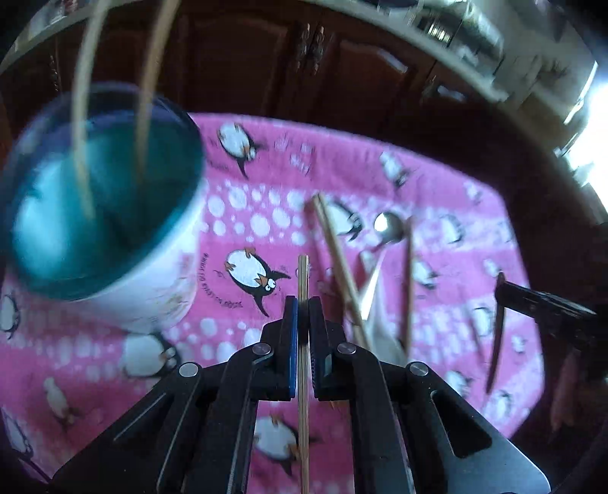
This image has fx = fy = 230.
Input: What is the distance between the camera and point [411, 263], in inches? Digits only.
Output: 9.7
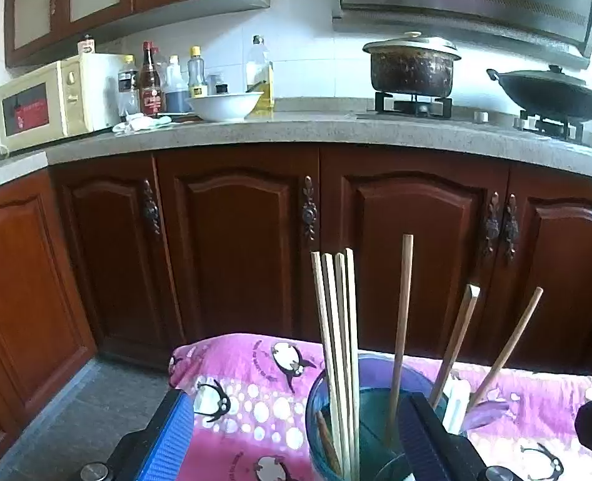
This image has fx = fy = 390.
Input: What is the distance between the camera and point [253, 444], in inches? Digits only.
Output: 13.7
